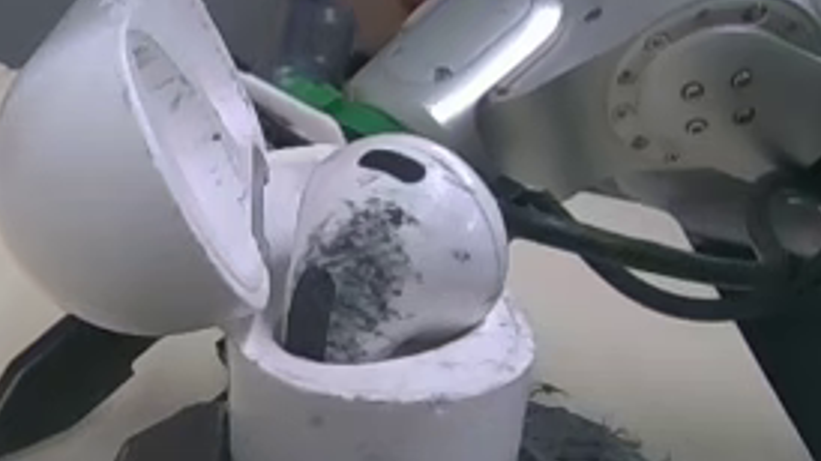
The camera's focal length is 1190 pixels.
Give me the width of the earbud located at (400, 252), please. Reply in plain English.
The real width of the earbud located at (400, 252) is roughly 14 mm.
